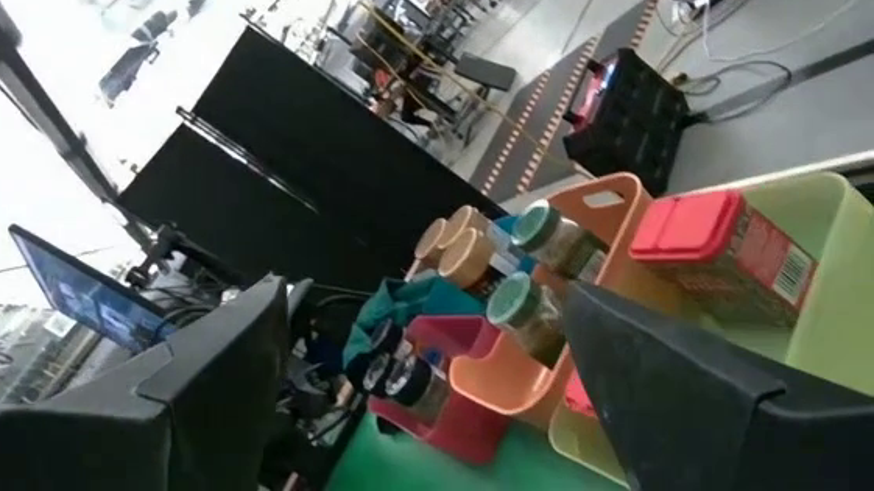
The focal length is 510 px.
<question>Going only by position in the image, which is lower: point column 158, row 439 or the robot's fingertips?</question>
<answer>In the image, point column 158, row 439 appears lower than the robot's fingertips.</answer>
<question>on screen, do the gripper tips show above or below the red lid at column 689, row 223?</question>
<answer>The gripper tips appear below the red lid at column 689, row 223 in the 2D image.</answer>
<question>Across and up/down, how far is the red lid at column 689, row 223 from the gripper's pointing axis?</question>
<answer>Go 16.8cm to the right and 5.3cm down.</answer>
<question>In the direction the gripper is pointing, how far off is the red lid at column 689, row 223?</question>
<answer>17.9cm or so.</answer>
